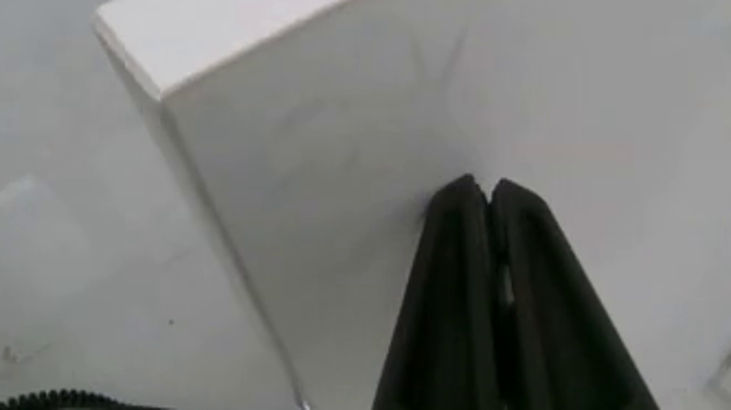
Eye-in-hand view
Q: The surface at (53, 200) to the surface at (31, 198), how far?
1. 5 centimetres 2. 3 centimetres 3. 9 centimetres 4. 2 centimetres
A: 2
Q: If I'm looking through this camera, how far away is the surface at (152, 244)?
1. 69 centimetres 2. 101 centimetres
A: 2
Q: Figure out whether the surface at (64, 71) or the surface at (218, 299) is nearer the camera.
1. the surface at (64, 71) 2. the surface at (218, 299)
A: 2
